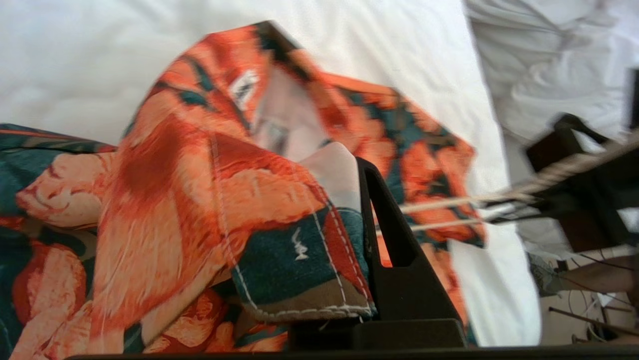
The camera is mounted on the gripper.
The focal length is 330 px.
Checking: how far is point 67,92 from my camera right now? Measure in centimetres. 24.9 cm.
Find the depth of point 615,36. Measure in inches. Maybe 29.5 in.
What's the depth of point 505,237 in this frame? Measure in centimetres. Roughly 50.9 cm from the viewpoint.
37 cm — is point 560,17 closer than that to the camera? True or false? false
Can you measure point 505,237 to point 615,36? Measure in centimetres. ~63.2 cm
